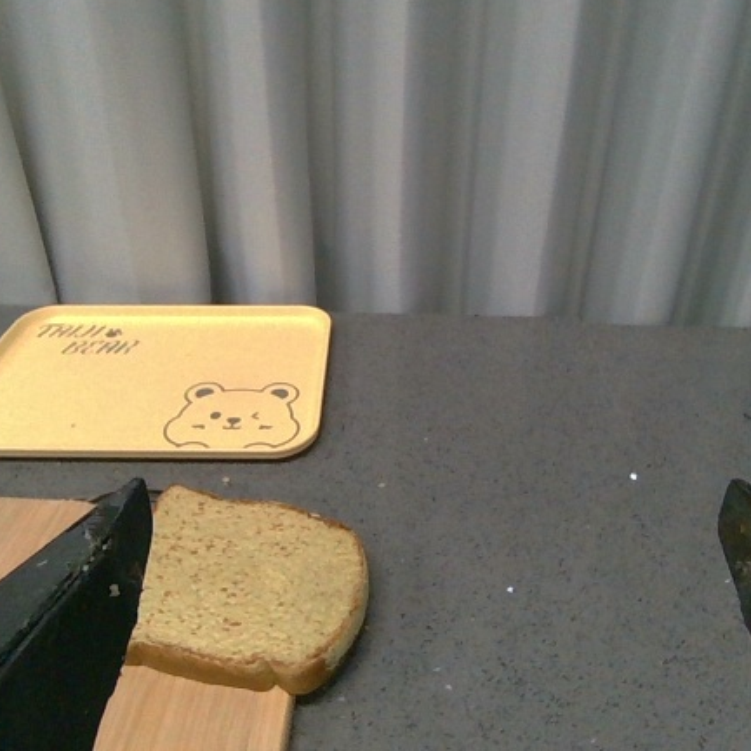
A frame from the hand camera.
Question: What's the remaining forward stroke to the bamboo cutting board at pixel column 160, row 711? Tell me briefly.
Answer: About 13cm, forward only.

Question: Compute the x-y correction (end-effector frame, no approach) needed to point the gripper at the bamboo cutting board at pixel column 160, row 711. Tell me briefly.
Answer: Shift it 11cm left and 26cm down.

